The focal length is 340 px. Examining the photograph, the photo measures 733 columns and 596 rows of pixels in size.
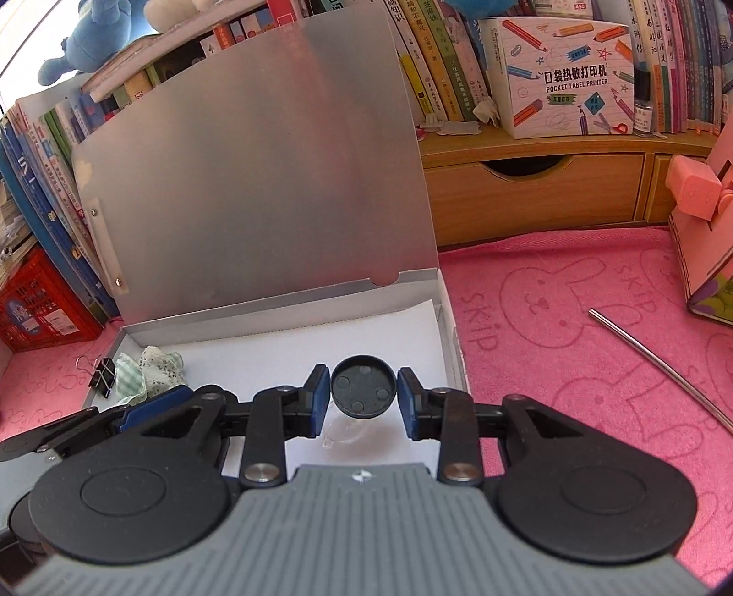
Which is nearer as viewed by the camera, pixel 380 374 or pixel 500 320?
pixel 380 374

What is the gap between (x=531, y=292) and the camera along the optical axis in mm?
231

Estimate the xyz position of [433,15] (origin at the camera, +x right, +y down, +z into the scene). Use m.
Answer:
(0.056, -0.223, 0.204)

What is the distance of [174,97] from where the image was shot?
7.88 inches

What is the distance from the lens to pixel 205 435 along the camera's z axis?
67 millimetres

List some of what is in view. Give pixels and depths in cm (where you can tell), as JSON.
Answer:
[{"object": "black cap", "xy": [363, 387], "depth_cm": 14.4}, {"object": "metal rod", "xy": [659, 361]}]

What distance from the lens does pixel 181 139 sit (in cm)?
21.6

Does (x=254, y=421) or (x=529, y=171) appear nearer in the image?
(x=254, y=421)

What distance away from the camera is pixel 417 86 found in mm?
251

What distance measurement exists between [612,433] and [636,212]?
0.683 ft

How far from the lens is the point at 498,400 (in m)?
0.182

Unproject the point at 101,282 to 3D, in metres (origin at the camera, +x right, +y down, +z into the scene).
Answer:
(-0.301, -0.011, 0.308)

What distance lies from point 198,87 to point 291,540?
268 mm

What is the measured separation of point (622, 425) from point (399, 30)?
1.062 ft

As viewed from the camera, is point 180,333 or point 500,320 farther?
point 180,333

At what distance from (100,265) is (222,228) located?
0.193 metres

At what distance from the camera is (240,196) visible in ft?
0.764

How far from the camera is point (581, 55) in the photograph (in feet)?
0.537
